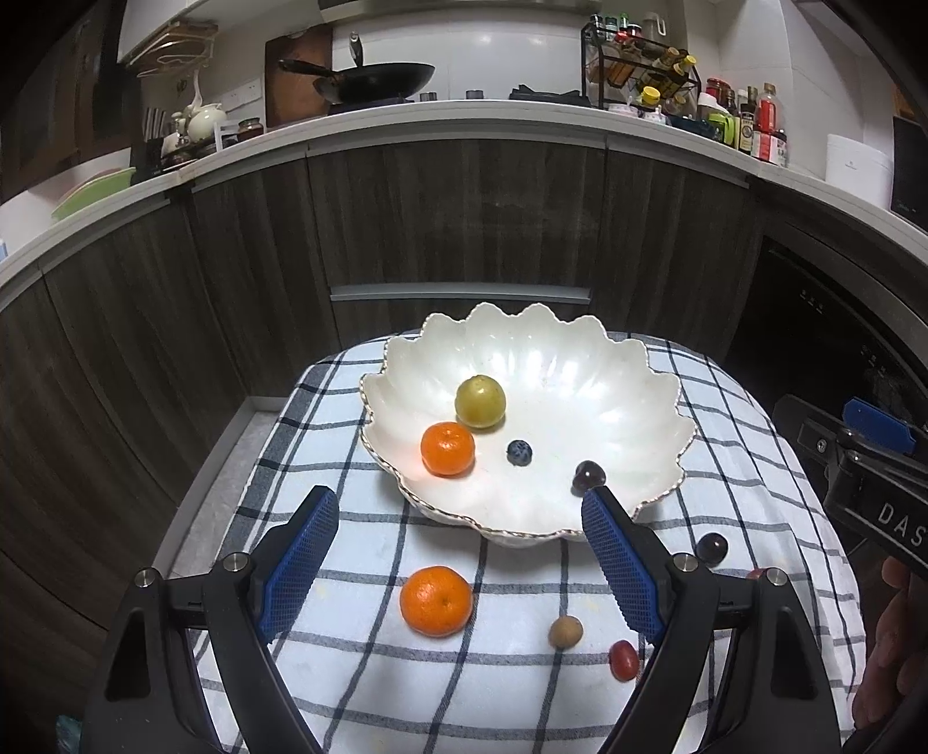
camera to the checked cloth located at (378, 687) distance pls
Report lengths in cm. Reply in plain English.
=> In camera coordinates, the checked cloth located at (378, 687) has a depth of 16.4 cm.
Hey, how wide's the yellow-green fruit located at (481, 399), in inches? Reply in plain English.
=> The real width of the yellow-green fruit located at (481, 399) is roughly 1.8 in.
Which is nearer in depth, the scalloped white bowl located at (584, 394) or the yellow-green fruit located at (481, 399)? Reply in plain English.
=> Between the scalloped white bowl located at (584, 394) and the yellow-green fruit located at (481, 399), the one that comes first in depth is the yellow-green fruit.
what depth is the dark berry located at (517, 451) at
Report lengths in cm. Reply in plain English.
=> The dark berry located at (517, 451) lies at roughly 29.4 cm from the camera.
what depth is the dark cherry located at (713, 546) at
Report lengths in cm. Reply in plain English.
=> The dark cherry located at (713, 546) has a depth from the camera of 20.5 cm.
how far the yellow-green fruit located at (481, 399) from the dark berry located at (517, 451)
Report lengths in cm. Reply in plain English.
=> Measured in 3D, the distance from the yellow-green fruit located at (481, 399) to the dark berry located at (517, 451) is 5.5 cm.
